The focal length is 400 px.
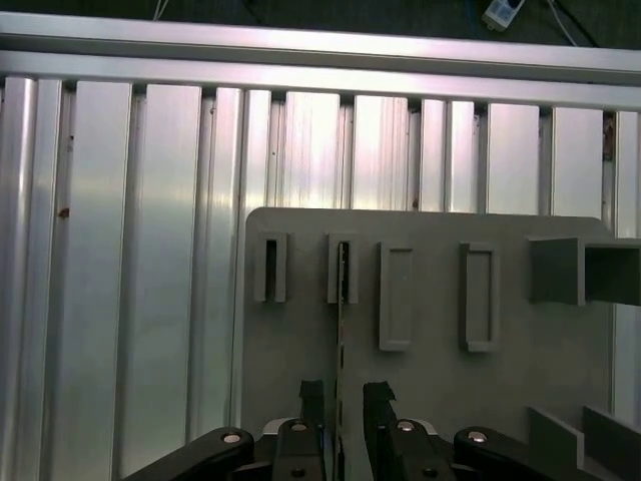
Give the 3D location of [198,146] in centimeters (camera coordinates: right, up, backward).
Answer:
(-6.9, 5.8, -22.9)

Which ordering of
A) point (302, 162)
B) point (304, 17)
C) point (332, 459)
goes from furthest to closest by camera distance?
point (304, 17)
point (302, 162)
point (332, 459)

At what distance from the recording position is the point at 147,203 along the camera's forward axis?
0.23 metres

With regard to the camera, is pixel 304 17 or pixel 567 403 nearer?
pixel 567 403

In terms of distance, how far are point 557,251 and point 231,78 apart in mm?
200

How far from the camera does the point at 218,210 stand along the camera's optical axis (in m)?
0.23

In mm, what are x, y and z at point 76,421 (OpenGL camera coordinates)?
(-135, -97, -218)

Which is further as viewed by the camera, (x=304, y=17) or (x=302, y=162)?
(x=304, y=17)

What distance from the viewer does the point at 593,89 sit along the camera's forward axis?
0.775ft

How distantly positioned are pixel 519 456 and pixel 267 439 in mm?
67

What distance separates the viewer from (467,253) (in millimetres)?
214

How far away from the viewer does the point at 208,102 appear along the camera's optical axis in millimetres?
234

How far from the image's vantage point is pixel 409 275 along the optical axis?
212 mm

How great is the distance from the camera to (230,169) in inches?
8.96

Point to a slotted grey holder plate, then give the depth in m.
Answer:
[431,381], 0.218 m

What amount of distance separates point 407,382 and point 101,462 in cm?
17.5

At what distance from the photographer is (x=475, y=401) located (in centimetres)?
21.9

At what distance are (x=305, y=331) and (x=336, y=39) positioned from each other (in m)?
0.17
